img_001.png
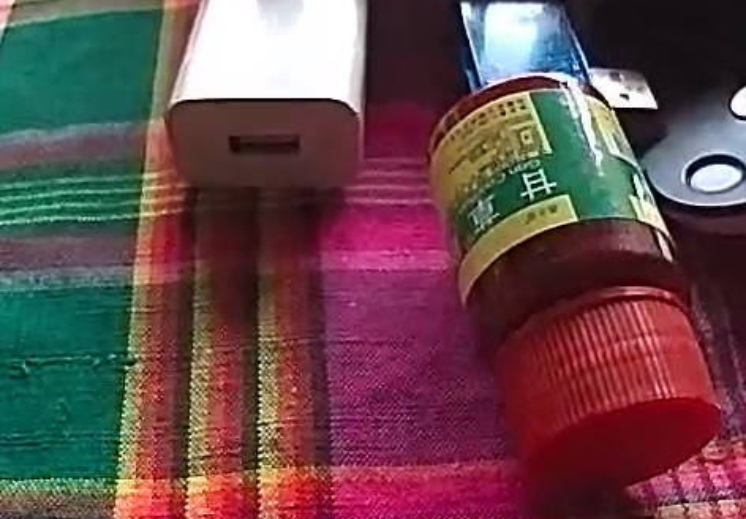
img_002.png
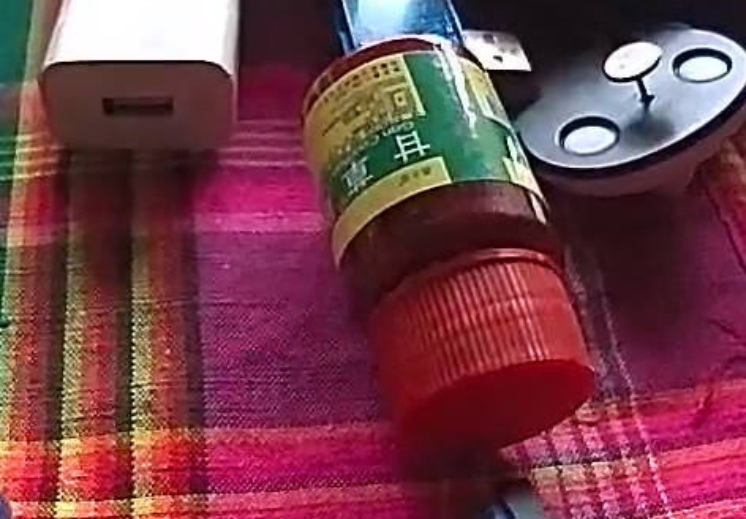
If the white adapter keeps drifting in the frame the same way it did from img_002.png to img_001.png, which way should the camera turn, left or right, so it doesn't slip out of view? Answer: right
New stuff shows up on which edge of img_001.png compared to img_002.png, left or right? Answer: left
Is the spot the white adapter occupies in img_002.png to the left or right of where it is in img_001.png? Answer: left
